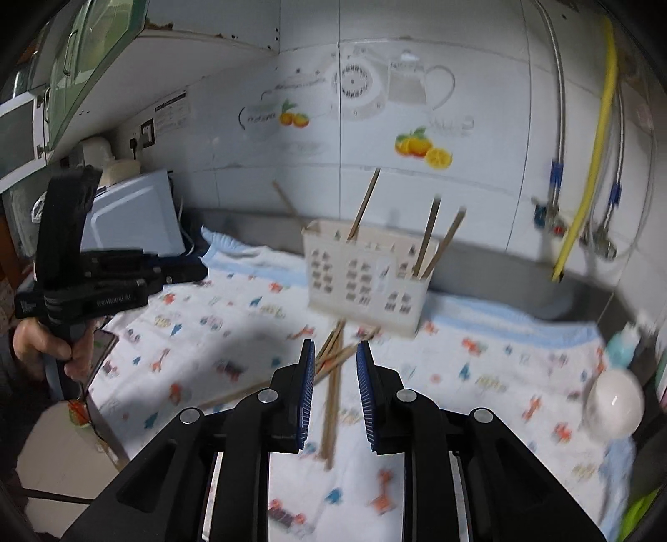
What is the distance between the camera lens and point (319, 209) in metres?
0.504

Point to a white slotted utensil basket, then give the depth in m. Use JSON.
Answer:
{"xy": [363, 284], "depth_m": 0.364}

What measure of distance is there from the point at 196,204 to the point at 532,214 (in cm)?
79.3

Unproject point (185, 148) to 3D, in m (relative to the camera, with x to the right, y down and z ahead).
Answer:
(-0.394, -0.363, 0.535)

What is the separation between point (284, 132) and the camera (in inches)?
17.15

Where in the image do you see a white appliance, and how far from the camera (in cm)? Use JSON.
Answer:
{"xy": [129, 217], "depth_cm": 43.6}

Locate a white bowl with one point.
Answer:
[615,400]

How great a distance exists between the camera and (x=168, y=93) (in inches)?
17.69

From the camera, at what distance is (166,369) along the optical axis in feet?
1.064

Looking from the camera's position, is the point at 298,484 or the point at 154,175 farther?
the point at 154,175

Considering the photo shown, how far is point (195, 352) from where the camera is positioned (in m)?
0.358

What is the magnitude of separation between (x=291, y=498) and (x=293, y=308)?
0.312 m

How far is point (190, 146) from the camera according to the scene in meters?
0.526

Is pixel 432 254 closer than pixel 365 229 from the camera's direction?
Yes

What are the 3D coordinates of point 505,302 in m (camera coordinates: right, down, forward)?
(0.339, 0.037, 0.421)

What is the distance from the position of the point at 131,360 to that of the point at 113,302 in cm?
31.4

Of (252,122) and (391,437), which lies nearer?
(391,437)

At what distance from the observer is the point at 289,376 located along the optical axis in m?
0.093

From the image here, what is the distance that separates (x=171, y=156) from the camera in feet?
1.858

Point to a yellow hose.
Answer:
(595, 159)

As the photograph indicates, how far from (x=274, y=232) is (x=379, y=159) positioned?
268 millimetres
